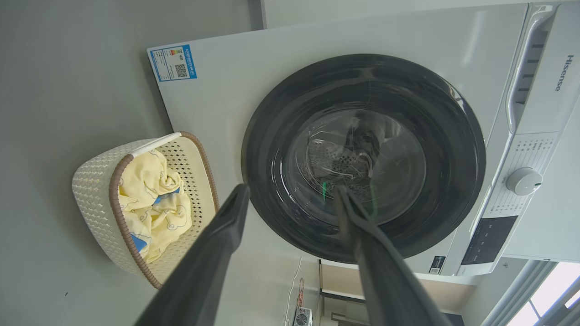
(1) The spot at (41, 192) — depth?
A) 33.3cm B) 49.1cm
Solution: A)
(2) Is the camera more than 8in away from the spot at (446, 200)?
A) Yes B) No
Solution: A)
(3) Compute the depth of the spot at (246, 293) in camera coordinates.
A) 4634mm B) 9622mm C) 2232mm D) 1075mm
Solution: D)
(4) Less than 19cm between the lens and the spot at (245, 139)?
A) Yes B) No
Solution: B)
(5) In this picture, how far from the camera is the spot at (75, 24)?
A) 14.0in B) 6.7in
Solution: A)
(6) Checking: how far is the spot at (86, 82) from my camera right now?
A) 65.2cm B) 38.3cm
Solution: B)
